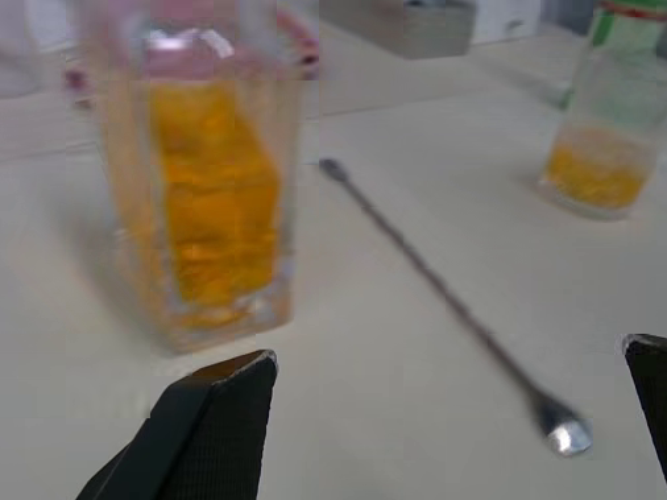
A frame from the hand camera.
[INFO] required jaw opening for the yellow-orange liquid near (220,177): 1.6 inches.
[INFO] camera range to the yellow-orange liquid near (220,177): 6.8 inches.
